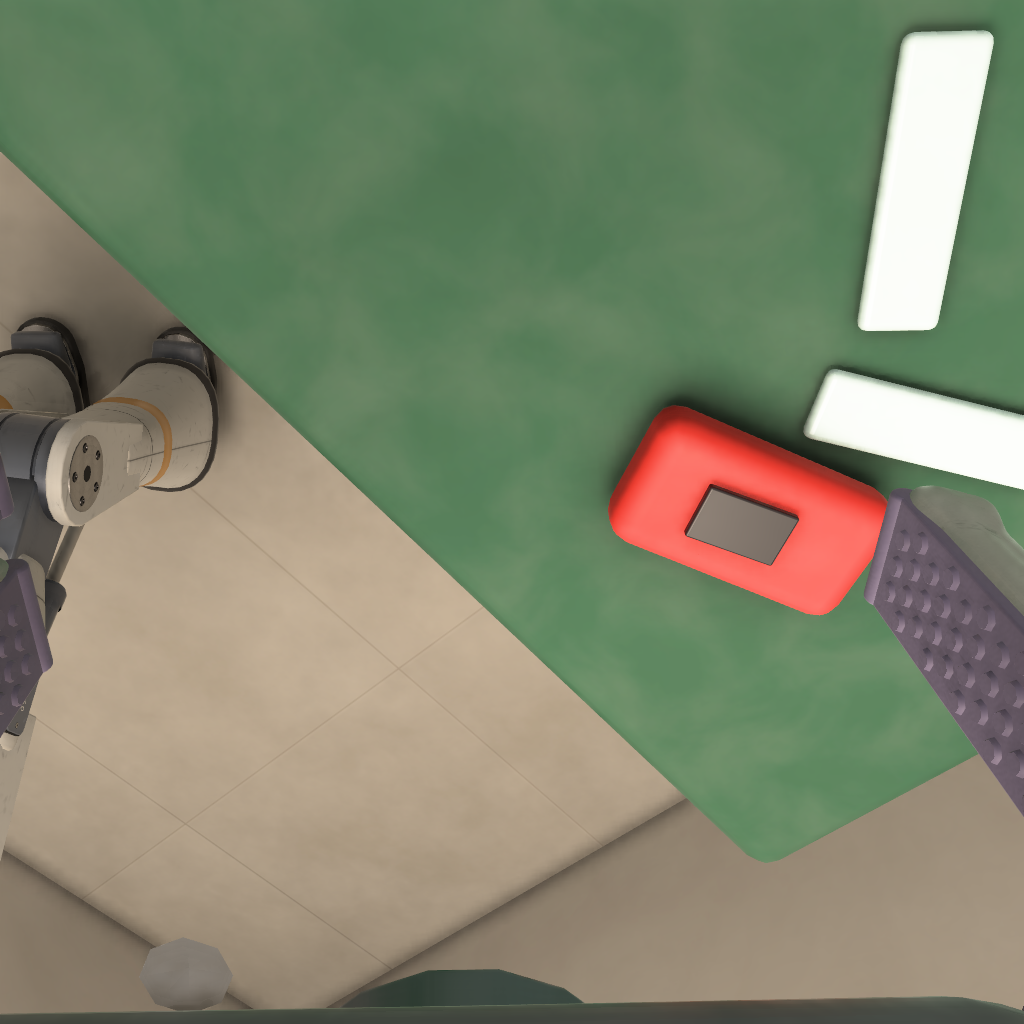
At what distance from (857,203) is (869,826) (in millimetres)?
1112

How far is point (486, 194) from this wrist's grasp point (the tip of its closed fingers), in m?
0.216

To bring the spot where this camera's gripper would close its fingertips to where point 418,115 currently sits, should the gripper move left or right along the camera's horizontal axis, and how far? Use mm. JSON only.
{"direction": "left", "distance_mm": 23}

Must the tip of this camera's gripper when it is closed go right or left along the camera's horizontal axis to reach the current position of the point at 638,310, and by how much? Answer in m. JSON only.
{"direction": "right", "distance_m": 0.053}

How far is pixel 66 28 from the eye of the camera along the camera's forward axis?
29.6 cm

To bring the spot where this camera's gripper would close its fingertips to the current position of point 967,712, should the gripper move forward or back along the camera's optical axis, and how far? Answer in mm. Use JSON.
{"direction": "back", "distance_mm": 20}

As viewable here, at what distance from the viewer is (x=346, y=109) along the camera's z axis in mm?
305

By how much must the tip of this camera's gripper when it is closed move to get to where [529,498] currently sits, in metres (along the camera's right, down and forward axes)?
(0.014, -0.009, 0.240)

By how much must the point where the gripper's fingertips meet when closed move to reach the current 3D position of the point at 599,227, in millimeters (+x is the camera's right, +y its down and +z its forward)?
(38, -102, 189)

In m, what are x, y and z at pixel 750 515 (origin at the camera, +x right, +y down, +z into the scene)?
(0.086, 0.001, 0.338)

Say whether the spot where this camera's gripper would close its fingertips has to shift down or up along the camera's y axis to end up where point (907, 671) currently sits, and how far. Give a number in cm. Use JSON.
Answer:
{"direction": "down", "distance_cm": 6.7}

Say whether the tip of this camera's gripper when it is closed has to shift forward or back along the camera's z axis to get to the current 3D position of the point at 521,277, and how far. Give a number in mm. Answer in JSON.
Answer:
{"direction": "forward", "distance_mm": 198}

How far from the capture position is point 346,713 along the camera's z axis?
56.57 inches

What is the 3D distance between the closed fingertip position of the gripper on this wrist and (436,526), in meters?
0.248

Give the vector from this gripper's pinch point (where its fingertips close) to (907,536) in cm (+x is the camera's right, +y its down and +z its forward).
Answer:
(6.1, 0.0, -0.6)

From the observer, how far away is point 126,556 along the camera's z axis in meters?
1.309

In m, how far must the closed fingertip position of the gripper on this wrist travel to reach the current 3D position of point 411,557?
1.177

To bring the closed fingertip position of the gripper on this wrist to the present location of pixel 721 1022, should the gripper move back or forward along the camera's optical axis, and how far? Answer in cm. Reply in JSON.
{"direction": "back", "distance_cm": 11.1}

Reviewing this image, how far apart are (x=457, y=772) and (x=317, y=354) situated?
124.0 centimetres

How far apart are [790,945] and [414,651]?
63.7cm
